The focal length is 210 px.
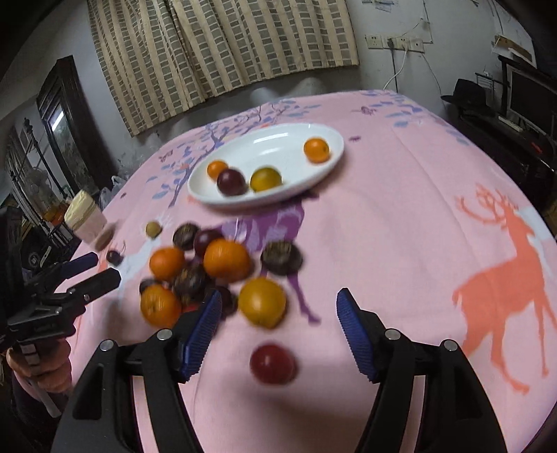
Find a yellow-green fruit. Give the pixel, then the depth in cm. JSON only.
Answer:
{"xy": [266, 178], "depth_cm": 25.4}

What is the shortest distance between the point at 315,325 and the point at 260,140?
1.218ft

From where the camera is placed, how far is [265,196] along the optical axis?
0.761ft

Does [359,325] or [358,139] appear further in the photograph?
[358,139]

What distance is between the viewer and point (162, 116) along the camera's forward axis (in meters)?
1.002

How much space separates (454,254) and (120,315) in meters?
0.381

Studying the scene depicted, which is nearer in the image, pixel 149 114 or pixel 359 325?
pixel 359 325

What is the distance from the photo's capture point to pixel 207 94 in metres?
0.867

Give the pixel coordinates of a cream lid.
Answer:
(85, 216)

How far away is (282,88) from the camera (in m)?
0.934

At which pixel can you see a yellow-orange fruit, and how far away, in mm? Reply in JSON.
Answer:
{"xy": [261, 301], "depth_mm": 148}

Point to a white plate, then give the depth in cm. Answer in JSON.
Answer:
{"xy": [278, 146], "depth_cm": 38.2}

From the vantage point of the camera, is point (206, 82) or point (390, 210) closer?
point (390, 210)

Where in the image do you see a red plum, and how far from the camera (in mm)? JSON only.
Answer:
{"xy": [272, 363], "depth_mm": 117}

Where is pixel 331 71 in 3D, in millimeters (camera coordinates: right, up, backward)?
(267, 852, -834)

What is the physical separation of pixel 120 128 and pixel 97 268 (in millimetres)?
1406

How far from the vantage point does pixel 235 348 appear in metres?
0.155

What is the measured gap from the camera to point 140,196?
1.438 feet

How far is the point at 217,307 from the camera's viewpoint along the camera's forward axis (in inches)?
4.15

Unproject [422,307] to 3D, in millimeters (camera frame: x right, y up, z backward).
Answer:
(110, -54, -132)

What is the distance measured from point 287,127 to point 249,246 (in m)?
0.283

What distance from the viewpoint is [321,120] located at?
44.9 centimetres
